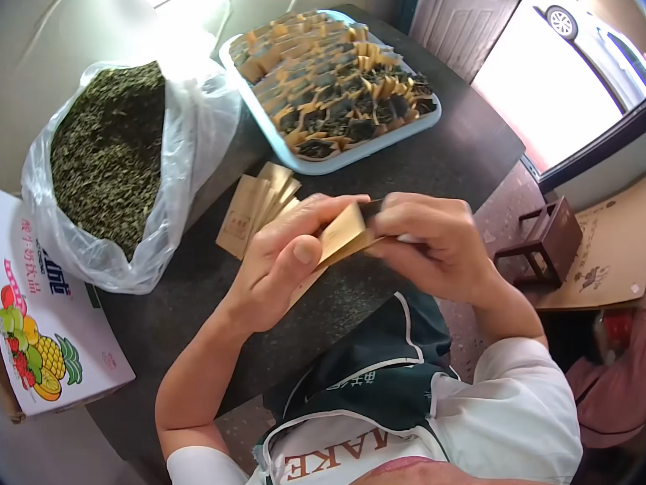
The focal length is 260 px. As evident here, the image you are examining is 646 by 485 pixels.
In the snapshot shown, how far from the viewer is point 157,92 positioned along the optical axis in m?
0.264

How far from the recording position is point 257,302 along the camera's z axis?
17.0cm

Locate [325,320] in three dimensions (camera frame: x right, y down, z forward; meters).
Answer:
(0.004, 0.107, 0.346)

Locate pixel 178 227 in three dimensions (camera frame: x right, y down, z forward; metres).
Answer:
(-0.151, -0.014, 0.242)

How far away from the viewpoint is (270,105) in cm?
29.8

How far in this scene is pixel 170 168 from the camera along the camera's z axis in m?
0.232

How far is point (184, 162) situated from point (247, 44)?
25.5cm

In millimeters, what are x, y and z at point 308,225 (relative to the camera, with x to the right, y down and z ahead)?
(-11, -12, 187)

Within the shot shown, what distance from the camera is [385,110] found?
288 mm

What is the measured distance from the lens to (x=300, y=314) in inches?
13.68

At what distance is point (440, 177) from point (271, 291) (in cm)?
34.9

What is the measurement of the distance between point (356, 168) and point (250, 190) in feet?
0.538

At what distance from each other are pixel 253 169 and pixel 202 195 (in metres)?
0.105

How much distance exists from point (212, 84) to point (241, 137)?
87 mm

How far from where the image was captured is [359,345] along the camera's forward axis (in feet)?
1.363

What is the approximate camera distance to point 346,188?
382mm

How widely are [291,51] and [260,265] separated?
337 millimetres

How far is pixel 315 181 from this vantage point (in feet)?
1.272
